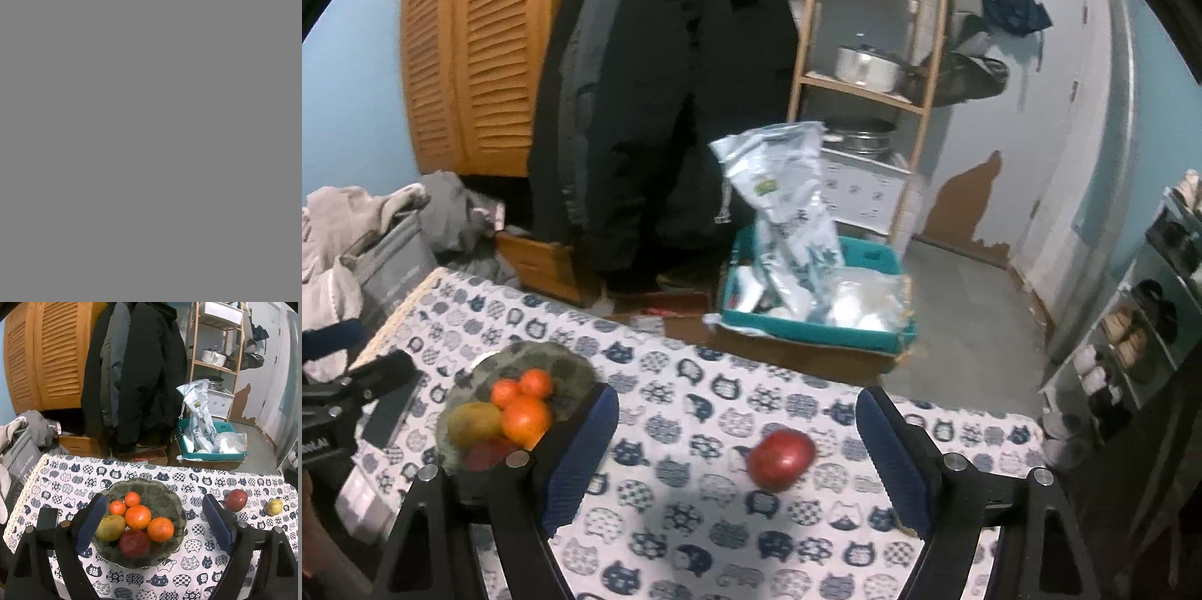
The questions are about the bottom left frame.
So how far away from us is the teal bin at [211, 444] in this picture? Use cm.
Its depth is about 63.9 cm.
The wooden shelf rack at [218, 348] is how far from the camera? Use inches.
Depth: 29.4 in.
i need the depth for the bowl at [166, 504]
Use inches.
That's 14.3 in.
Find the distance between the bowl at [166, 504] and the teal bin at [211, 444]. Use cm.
Around 42.1 cm, point to point.
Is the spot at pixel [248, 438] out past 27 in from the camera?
Yes.
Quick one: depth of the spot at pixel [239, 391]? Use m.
The spot at pixel [239, 391] sits about 1.357 m away.
